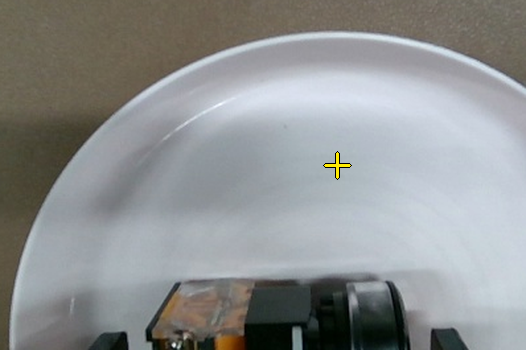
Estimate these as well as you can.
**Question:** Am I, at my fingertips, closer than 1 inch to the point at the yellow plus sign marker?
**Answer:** no

